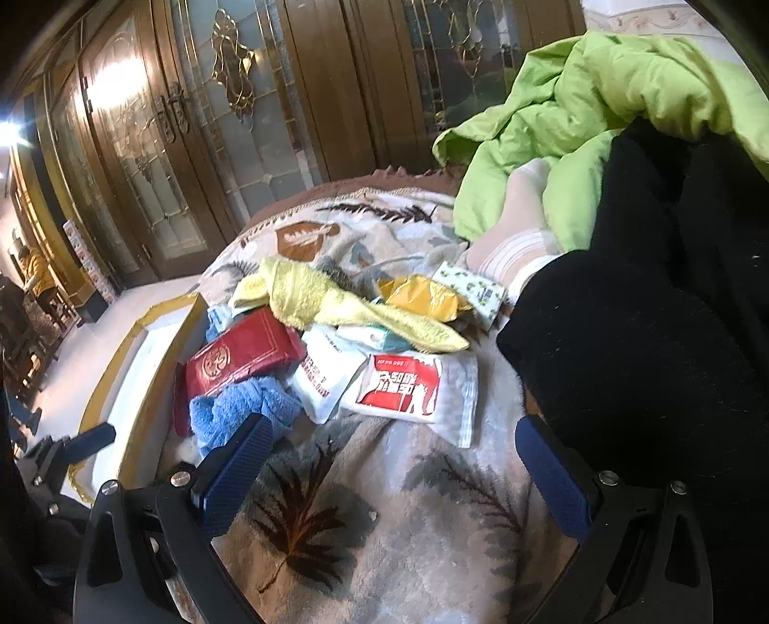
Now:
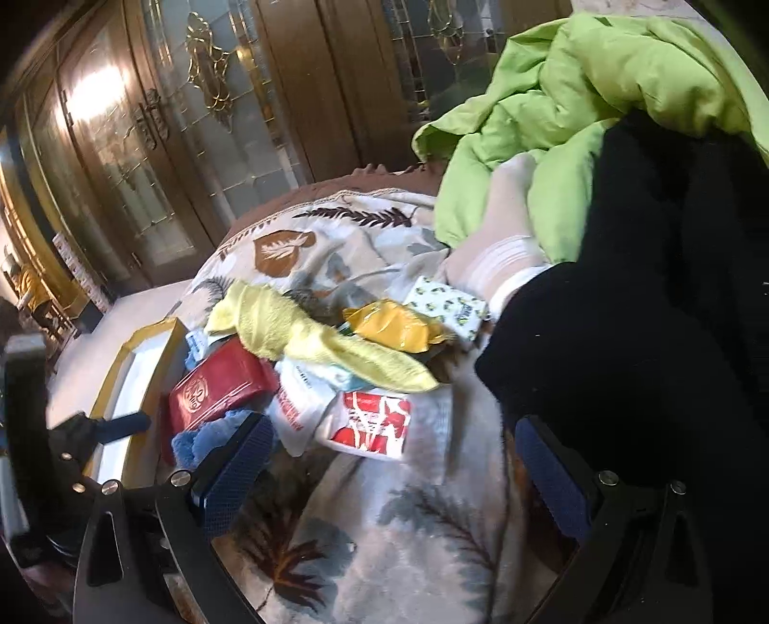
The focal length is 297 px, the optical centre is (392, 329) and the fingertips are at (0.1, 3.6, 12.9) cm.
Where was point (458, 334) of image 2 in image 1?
[480, 312]
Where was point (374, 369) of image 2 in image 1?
[408, 330]
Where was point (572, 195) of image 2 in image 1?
[583, 194]
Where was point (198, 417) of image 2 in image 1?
[217, 384]
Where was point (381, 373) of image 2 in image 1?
[415, 333]
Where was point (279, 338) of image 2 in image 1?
[311, 305]
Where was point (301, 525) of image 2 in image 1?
[320, 493]
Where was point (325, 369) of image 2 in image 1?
[360, 330]
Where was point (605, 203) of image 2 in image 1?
[613, 203]
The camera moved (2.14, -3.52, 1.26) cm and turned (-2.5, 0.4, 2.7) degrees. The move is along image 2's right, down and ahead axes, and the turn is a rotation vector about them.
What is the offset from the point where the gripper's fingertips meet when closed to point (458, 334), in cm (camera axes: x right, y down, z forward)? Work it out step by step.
In image 1: (480, 312)
Lens distortion: small
Without the rotation = (480, 312) rotated by (2.5, -0.4, -2.7) degrees = (477, 295)
Parallax in y = 295 - 334 = -39 px
Pixels from centre = 295 - 329 = -34 px
Depth = (focal length * move down - pixels from centre * move ahead) / parallax = (297 * (-3.52) - (-34) * 1.26) / (-39) = (-1045.44 - (-42.84)) / (-39) = -1002.6 / (-39) = 25.7 cm
Right of the camera = (x - centre x) * depth / focal length = (458 - 392) * 25.7 / 297 = 5.7 cm
Down from the camera = (y - centre y) * depth / focal length = (334 - 329) * 25.7 / 297 = 0.4 cm
Offset = (right, down, depth) - fingertips = (5.7, 0.4, 25.7) - (0.1, 3.6, 12.9) = (5.6, -3.2, 12.8) cm
Between the fingers? no
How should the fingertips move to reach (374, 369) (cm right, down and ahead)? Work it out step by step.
In image 1: (408, 330)
Lens distortion: small
Without the rotation = (408, 330) rotated by (2.5, -0.4, -2.7) degrees = (406, 316)
Parallax in y = 316 - 369 = -53 px
Pixels from centre = 316 - 329 = -13 px
Depth = (focal length * move down - pixels from centre * move ahead) / parallax = (297 * (-3.52) - (-13) * 1.26) / (-53) = (-1045.44 - (-16.38)) / (-53) = -1029.06 / (-53) = 19.4 cm
Right of the camera = (x - centre x) * depth / focal length = (374 - 392) * 19.4 / 297 = -1.2 cm
Down from the camera = (y - centre y) * depth / focal length = (369 - 329) * 19.4 / 297 = 2.6 cm
Offset = (right, down, depth) - fingertips = (-1.2, 2.6, 19.4) - (0.1, 3.6, 12.9) = (-1.3, -1.0, 6.5) cm
Between the fingers? no
